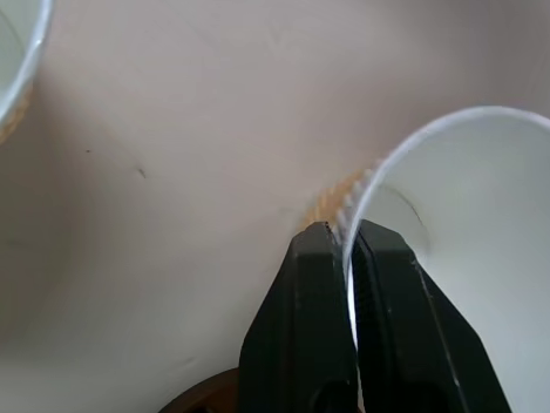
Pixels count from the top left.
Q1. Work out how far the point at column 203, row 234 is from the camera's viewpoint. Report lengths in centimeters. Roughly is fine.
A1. That's 17 cm.

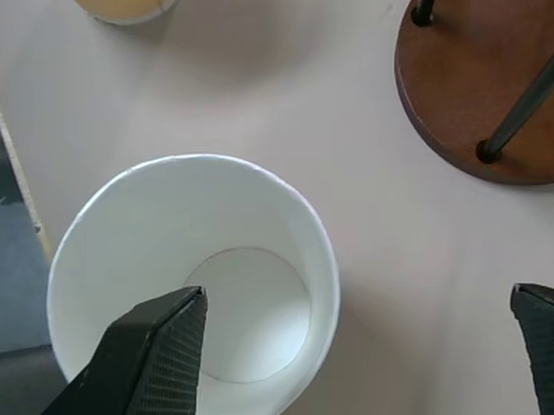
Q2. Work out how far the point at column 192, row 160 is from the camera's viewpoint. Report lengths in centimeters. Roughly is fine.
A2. That's 14 cm.

